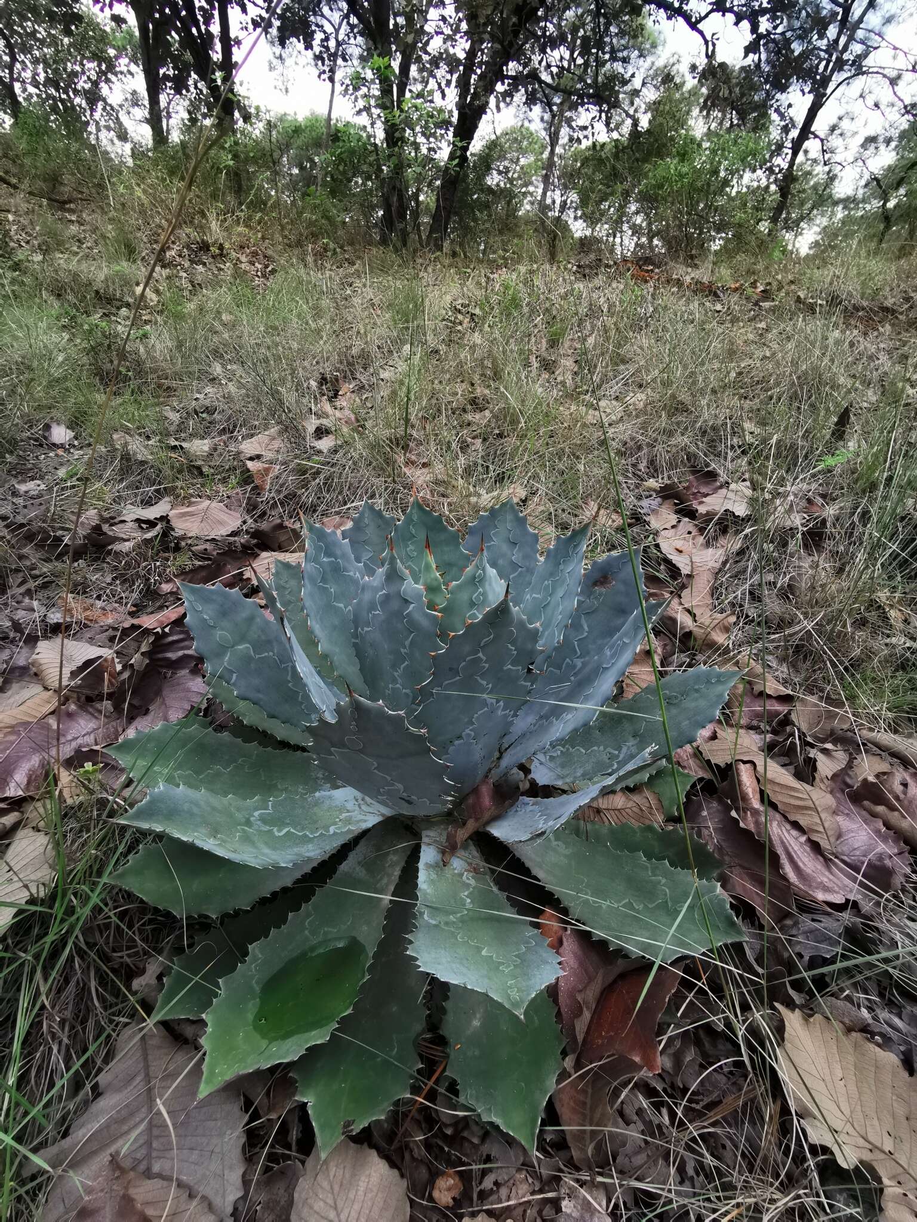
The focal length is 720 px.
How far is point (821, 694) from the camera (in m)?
0.69
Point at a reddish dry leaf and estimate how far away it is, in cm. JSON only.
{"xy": [790, 845], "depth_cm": 53.7}
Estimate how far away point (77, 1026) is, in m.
0.46
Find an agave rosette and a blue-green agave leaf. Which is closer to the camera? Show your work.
Agave rosette: at (388, 808), depth ≈ 51.8 cm
Blue-green agave leaf: at (306, 966), depth ≈ 45.3 cm
Depths: 45.3 < 51.8
Answer: blue-green agave leaf
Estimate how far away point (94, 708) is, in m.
0.63
